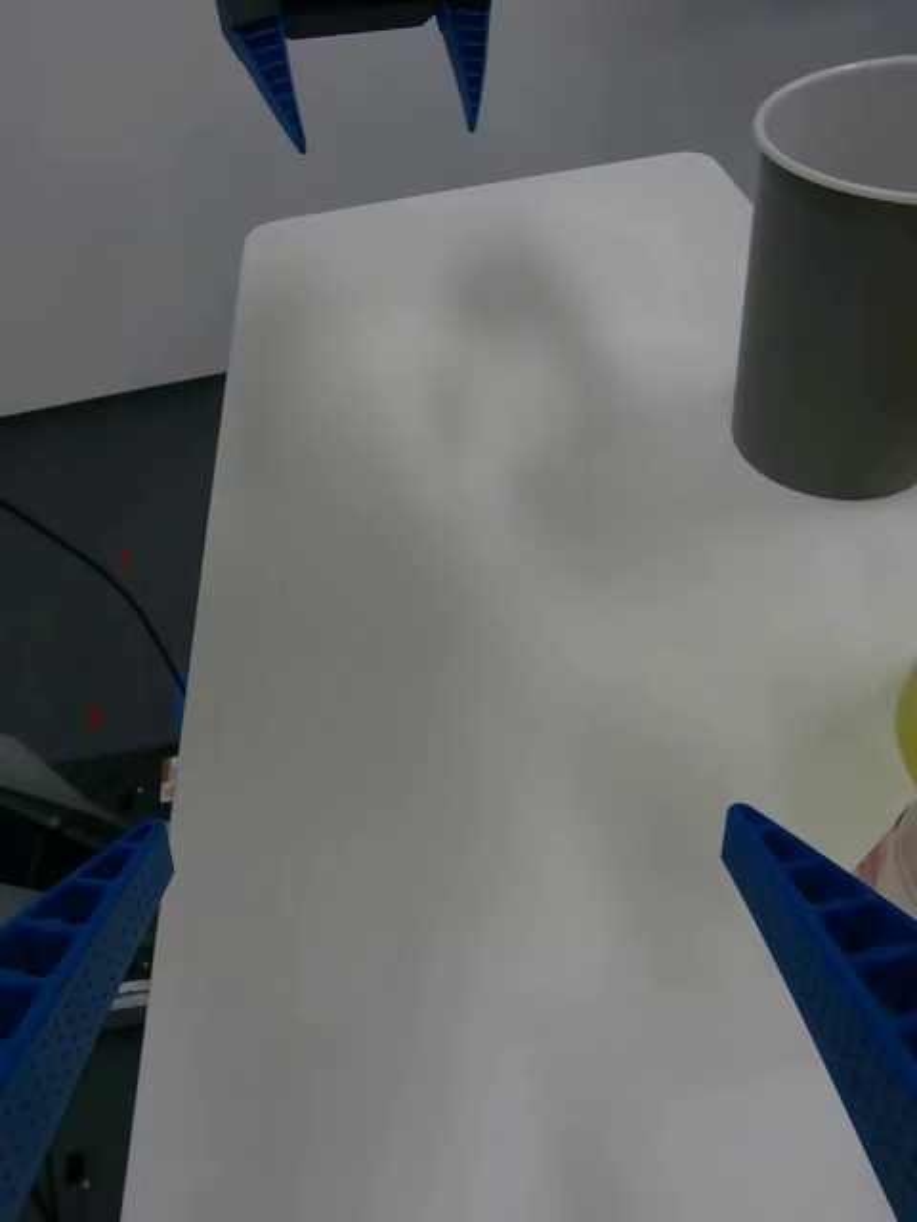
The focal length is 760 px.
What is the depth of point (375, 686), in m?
0.504
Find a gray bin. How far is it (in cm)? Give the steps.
Position in the image: (831, 325)
Opposite edges: (824, 71), (824, 497)
Size in pixels = 497 − 71 = 426 px
True size ≈ 28.0 cm
Distance = focal length × true size / size in pixels = 760 × 28.0 / 426 = 50.0 cm
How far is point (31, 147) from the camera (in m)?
1.633
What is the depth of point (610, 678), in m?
0.491
